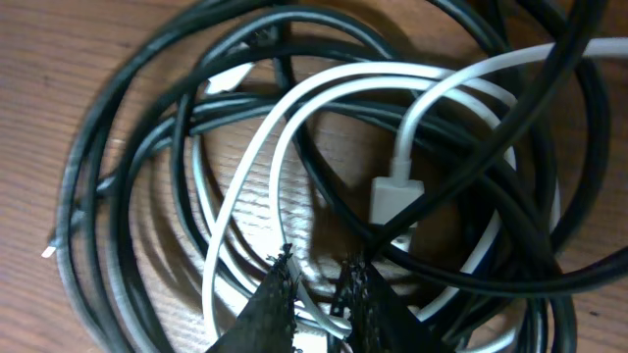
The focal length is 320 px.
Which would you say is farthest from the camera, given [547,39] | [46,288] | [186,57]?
[46,288]

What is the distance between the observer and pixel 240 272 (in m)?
0.116

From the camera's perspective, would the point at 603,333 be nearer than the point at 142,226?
Yes

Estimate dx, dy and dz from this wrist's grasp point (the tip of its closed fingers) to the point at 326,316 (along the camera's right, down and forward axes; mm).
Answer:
(5, 12, 11)

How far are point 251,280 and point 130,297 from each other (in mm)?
47

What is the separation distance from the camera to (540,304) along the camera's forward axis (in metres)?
0.090

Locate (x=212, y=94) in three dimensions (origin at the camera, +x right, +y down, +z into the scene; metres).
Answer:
(-0.034, -0.028, 0.110)

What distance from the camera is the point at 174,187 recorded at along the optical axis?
4.39 inches

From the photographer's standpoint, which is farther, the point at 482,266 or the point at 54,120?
the point at 54,120

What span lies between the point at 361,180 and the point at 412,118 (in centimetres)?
2.7

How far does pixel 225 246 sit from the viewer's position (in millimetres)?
116

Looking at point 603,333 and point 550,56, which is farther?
point 603,333

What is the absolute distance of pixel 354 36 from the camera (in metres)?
0.095

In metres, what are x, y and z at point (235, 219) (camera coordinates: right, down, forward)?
(-0.028, 0.016, 0.116)

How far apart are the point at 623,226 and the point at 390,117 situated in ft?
0.248

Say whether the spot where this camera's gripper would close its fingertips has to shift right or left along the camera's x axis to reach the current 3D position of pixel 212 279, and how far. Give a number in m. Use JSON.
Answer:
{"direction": "left", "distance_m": 0.034}

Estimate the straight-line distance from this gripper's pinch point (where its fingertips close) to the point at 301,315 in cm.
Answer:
2.2

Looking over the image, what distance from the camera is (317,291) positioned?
0.114 m

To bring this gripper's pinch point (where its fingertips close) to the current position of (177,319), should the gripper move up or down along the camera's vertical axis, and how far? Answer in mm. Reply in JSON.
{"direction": "down", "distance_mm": 23}

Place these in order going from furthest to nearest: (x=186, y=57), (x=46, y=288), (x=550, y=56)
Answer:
1. (x=46, y=288)
2. (x=186, y=57)
3. (x=550, y=56)

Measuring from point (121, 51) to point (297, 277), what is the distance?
0.343ft

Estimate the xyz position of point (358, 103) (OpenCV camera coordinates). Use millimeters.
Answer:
(14, -22, 97)

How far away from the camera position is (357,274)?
86 millimetres

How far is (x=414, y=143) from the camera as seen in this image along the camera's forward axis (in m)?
0.100

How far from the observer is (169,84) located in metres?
0.115
